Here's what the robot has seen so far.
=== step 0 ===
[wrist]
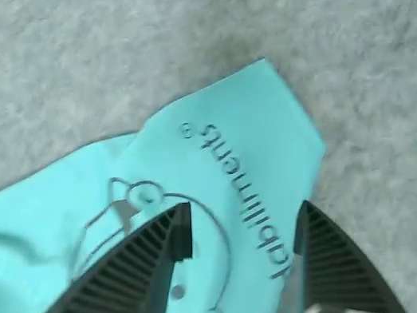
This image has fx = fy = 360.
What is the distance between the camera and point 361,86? 26.8 cm or so.
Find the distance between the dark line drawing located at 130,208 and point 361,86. roughly 19.9 cm
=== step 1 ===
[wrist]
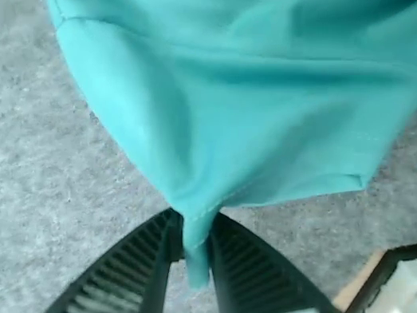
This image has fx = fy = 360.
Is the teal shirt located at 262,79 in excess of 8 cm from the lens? Yes.
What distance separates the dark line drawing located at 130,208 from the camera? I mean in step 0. Approximately 28.3 cm.
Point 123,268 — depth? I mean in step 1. It's about 9.7 cm away.
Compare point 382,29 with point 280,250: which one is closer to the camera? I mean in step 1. Point 382,29 is in front.
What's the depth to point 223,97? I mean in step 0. 27.7 cm or so.
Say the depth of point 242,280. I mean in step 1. The depth is 9.6 cm.
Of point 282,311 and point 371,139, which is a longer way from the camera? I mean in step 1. point 371,139
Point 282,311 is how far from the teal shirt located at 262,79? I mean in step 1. My estimate is 8.0 cm.
